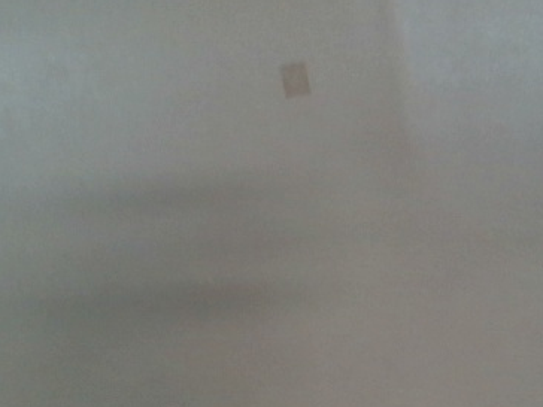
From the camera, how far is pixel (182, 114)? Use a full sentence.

The camera sees pixel (182, 114) at a depth of 56.1 cm.

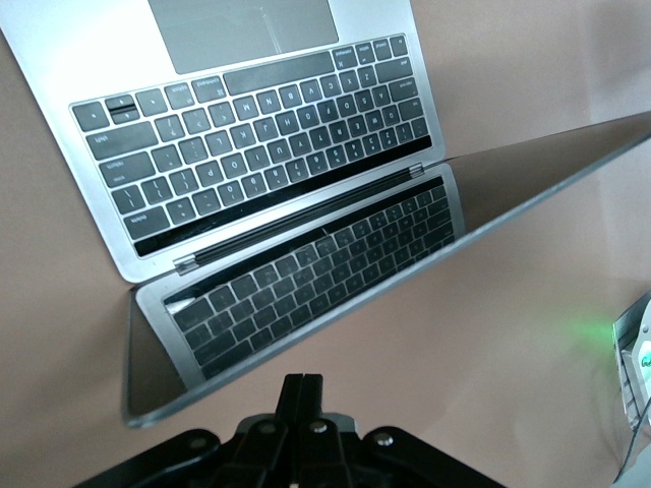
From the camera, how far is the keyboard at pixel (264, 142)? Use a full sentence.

The camera sees the keyboard at pixel (264, 142) at a depth of 30.1 cm.

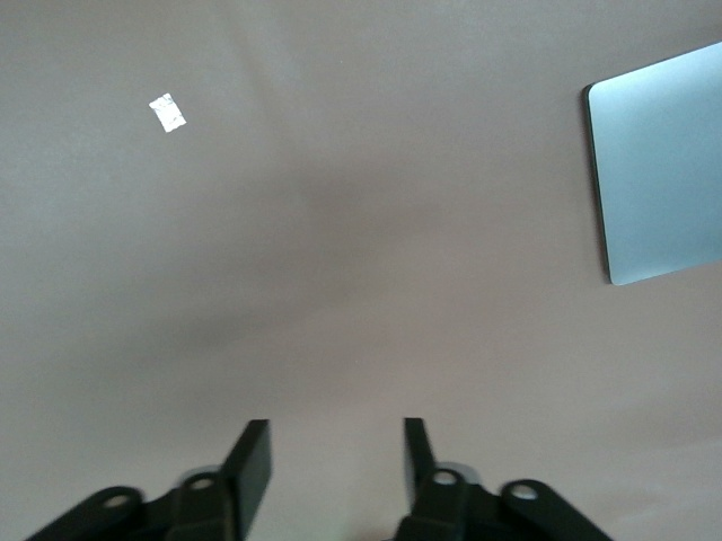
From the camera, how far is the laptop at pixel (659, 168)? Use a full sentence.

The camera sees the laptop at pixel (659, 168) at a depth of 41.9 cm.

